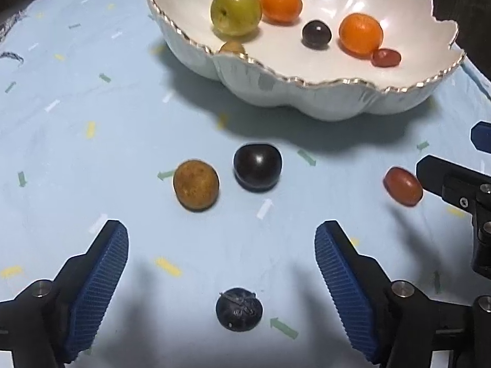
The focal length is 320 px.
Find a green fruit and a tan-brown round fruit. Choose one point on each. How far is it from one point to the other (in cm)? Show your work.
Green fruit: at (235, 8), depth ≈ 26.5 cm
Tan-brown round fruit: at (194, 181), depth ≈ 17.2 cm
Offset in the image plane ≈ 14.1 cm
Depth offset = 26.5 − 17.2 = 9.3 cm
Distance = √(offset in the image plane² + depth offset²) = √(14.1² + 9.3²) = 16.9 cm
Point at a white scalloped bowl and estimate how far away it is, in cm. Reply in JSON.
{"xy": [328, 84], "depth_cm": 16.0}
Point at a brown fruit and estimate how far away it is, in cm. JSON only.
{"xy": [401, 183], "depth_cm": 18.0}
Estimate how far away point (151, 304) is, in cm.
14.1
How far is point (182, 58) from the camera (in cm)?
21.5
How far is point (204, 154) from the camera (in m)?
0.21
